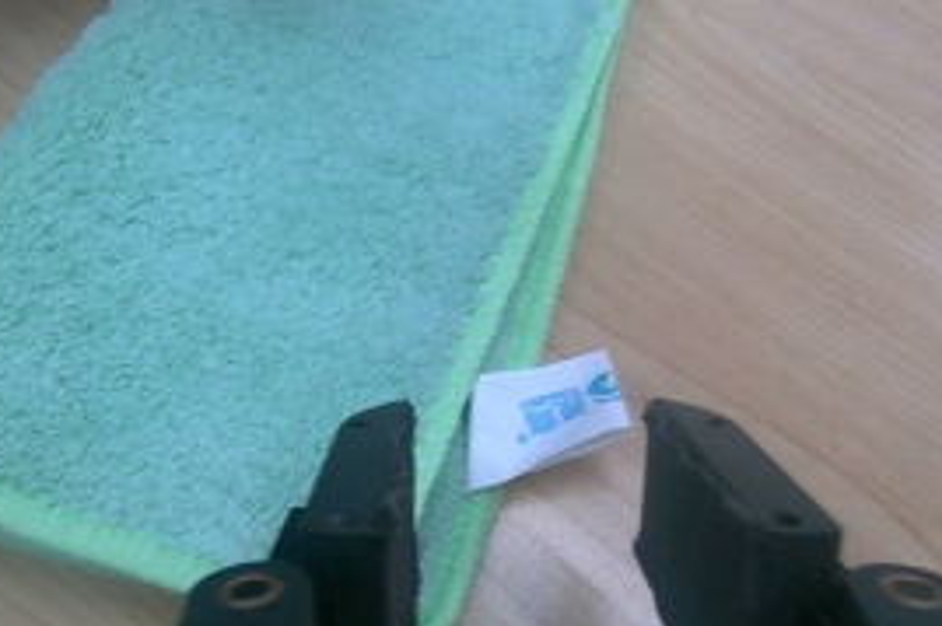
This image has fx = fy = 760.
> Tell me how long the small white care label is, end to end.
30 mm
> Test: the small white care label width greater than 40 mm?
no
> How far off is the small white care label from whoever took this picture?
150 mm
